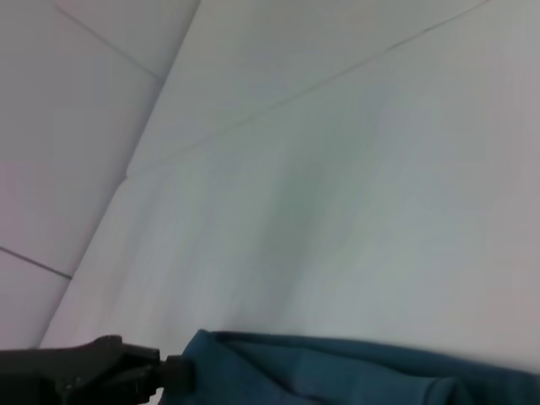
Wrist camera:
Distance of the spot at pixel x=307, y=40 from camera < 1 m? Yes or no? Yes
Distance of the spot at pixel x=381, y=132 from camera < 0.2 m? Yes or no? No
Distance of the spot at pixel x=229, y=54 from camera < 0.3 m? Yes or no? No
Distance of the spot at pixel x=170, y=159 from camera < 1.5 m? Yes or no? Yes
